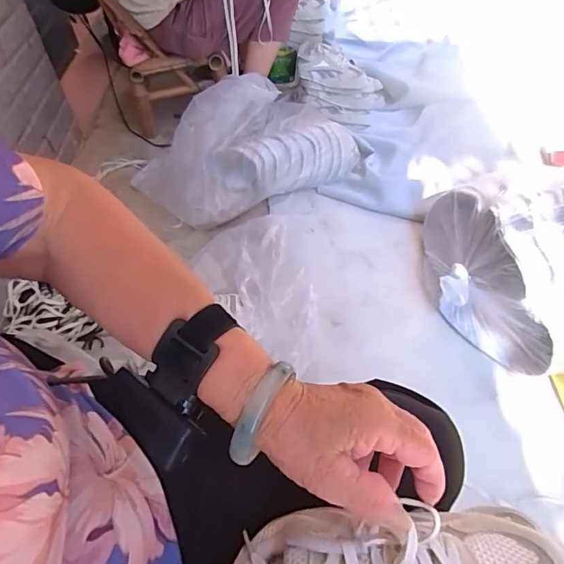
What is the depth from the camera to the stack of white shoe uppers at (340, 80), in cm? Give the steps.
Opposite edges: (299, 48), (380, 107)
Real size parallel to the image plane: about 31.2 cm
Size in the image = sqrt((380 - 299)^2 + (107 - 48)^2) = 100 px
Focal length: about 430 px
Depth = focal length * real size / size in the image = 430 * 31.2 / 100 = 134.2 cm
